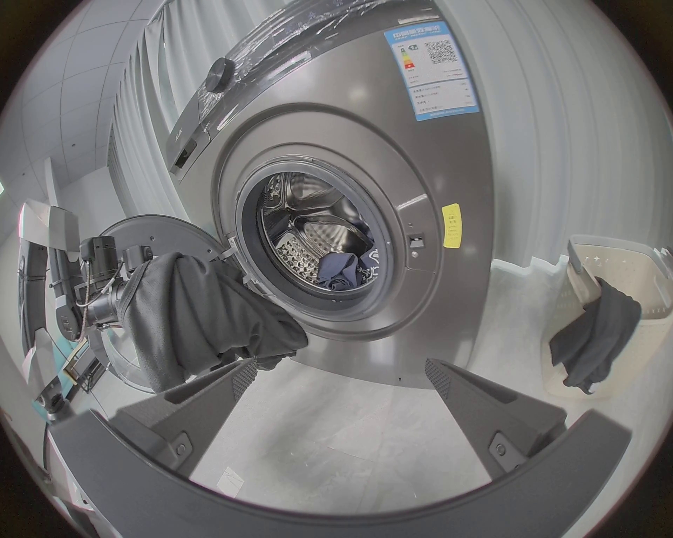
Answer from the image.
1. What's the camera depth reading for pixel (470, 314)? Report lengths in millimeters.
The camera is 244 mm from pixel (470, 314).
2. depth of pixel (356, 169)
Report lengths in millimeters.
207 mm.
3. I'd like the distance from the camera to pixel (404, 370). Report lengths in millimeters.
Roughly 395 mm.
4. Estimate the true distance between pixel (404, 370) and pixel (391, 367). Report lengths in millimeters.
The distance is about 33 mm.
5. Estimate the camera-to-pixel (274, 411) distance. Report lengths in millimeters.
About 500 mm from the camera.
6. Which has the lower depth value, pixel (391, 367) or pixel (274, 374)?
That's pixel (391, 367).
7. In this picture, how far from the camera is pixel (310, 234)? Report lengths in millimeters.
It's 673 mm away.
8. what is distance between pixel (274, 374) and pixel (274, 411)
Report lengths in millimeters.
The distance is about 159 mm.
